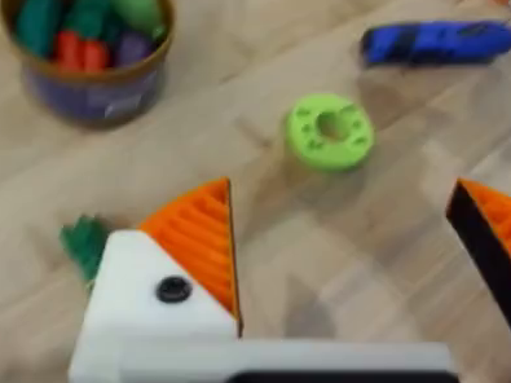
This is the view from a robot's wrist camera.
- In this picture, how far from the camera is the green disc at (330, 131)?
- 49.3 cm
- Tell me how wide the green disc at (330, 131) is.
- 9.2 cm
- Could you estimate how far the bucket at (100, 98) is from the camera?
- 38.4 cm
